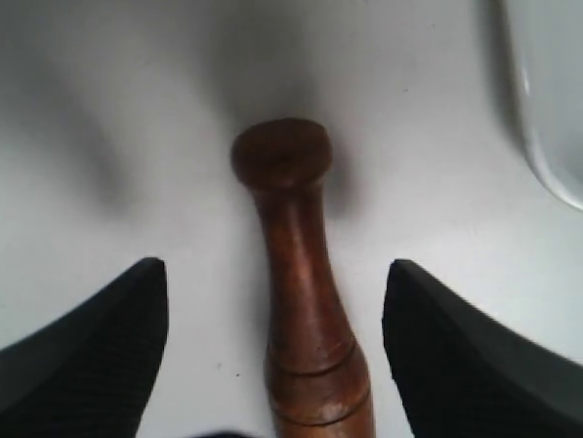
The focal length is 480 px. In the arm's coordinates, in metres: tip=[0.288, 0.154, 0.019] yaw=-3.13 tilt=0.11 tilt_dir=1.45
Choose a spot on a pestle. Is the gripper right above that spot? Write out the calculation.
Pestle: at (300, 291)
Where the gripper would land: (275, 303)
Error right in the picture: about 0.006 m
Error up in the picture: about 0.005 m
Picture right, in the arm's axes = (cos(yaw), sin(yaw)) = (cos(-3.13), sin(-3.13)) = (-1.000, -0.012)
Picture up, in the arm's axes = (-sin(yaw), cos(yaw)) = (0.012, -1.000)
Move = error right * picture right + error up * picture up = 0.006 * (-1.000, -0.012) + 0.005 * (0.012, -1.000) = (-0.006, -0.005) m
Target = tip + move = (0.288, 0.154) + (-0.006, -0.005) = (0.282, 0.149) m
Length of the move = sqrt((-0.006)^2 + (-0.005)^2) = 0.008 m
Lined up (within 0.02 m)? 0.008 < 0.02, so yes
